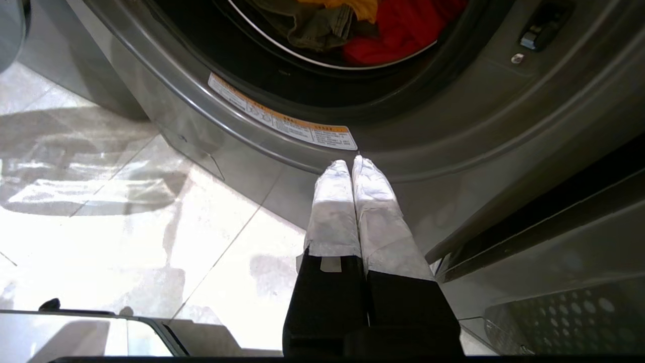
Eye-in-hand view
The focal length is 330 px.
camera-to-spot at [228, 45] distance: 43.5 cm
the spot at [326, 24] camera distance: 56.0 cm
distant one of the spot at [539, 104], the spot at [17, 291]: The spot at [17, 291]
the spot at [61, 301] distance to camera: 63.2 cm
